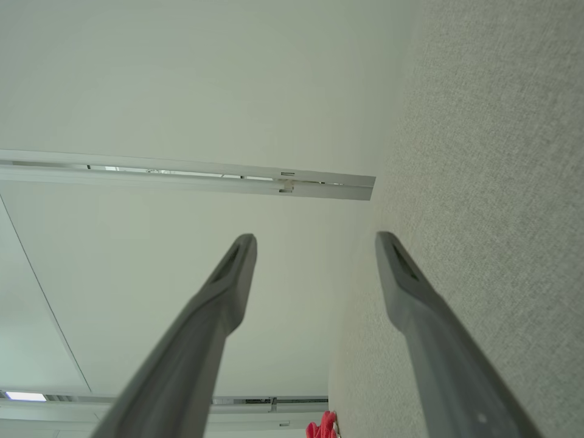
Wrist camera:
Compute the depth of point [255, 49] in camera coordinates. around 0.642 meters
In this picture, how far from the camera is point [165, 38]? around 0.634 meters
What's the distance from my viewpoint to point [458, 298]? around 0.210 meters
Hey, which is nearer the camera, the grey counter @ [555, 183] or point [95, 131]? the grey counter @ [555, 183]
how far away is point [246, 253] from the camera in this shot around 0.100 meters
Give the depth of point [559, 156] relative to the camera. around 0.140 meters
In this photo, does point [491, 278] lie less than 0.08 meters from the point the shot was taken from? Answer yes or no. no
